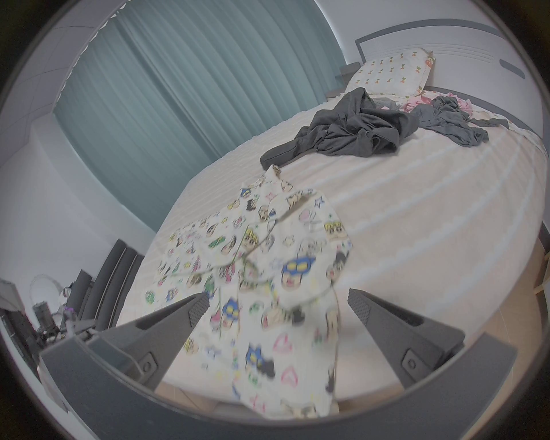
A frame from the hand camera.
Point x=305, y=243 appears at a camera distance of 0.238 metres.
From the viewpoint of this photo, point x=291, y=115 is 1.294 metres away.
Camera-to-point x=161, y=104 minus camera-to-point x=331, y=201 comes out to 0.727 metres.
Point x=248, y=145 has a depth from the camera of 1.030 metres.
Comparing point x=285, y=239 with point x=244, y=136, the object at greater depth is point x=244, y=136.
